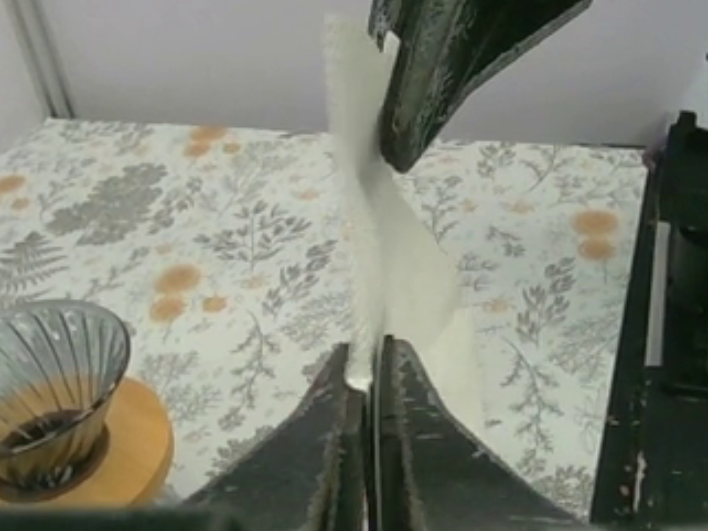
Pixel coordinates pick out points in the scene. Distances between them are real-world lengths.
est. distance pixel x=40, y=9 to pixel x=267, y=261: 50.7 cm
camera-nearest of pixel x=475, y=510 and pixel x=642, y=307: Pixel x=475, y=510
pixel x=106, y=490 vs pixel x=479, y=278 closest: Pixel x=106, y=490
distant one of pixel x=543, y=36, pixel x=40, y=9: Pixel x=40, y=9
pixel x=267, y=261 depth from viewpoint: 74.2 cm
